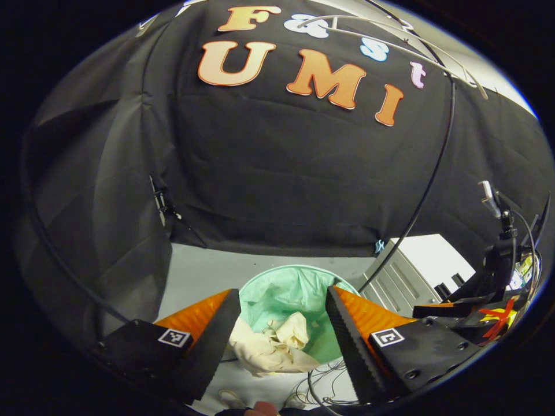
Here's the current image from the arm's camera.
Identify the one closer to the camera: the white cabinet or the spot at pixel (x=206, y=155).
white cabinet
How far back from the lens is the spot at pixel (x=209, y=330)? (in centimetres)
7.6
